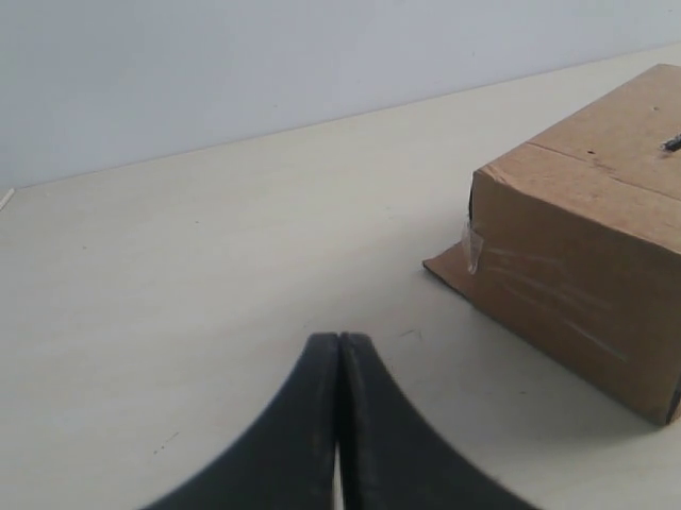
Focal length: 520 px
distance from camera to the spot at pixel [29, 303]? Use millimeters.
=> roughly 460 mm
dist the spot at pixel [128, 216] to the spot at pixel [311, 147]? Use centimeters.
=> roughly 21 cm
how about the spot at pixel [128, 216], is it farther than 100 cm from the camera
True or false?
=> false
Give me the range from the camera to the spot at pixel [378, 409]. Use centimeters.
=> roughly 8 cm
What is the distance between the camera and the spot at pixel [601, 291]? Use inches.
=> roughly 10 in
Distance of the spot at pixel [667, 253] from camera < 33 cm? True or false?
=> true
